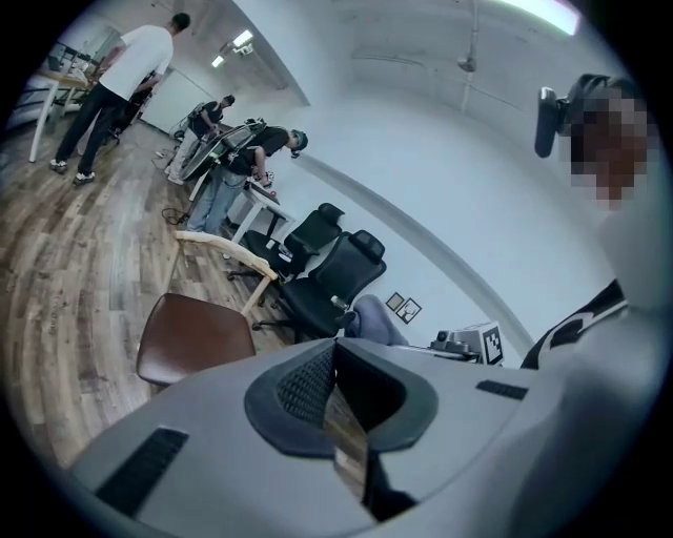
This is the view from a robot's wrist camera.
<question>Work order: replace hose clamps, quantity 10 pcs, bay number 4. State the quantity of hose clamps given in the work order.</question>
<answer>10 pcs</answer>
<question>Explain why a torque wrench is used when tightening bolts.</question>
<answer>It lets you tighten a bolt to a set torque so that it is neither too loose nor overtightened.</answer>
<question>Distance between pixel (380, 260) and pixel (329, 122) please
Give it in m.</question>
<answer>1.90</answer>
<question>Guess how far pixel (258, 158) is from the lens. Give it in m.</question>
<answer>1.12</answer>
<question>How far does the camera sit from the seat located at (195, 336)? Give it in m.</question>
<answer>0.41</answer>
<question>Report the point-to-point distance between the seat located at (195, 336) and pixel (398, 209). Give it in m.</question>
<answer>1.61</answer>
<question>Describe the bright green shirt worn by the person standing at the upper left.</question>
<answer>The shirt that person is wearing is white, not bright green.</answer>
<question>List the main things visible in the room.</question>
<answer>People, chairs, tables, ceiling lights, wood-look floor, white walls</answer>
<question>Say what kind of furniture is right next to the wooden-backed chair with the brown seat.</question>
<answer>Black office chairs are next to it.</answer>
